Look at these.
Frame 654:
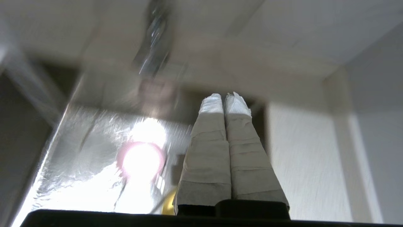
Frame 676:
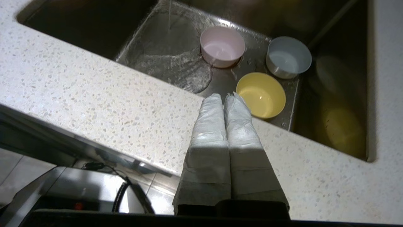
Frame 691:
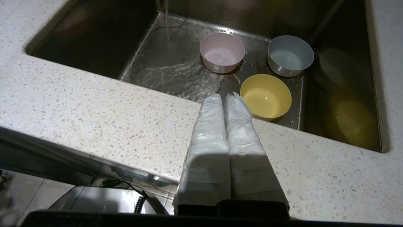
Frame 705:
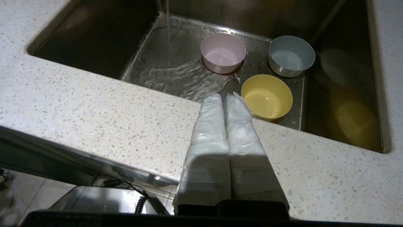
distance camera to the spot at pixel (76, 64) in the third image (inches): 14.5
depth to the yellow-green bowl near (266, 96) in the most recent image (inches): 17.6
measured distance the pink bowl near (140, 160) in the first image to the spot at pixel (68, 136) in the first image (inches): 7.4
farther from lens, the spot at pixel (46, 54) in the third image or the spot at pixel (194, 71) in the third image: spot at pixel (194, 71) in the third image
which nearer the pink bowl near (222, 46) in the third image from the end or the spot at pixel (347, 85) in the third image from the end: spot at pixel (347, 85) in the third image from the end
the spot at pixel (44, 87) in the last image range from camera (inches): 9.7
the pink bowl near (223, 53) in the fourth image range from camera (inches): 20.3
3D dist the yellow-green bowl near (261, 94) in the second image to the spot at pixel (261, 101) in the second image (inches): 0.7
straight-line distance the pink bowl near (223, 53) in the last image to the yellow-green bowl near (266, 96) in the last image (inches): 6.4
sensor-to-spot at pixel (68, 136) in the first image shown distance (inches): 19.5
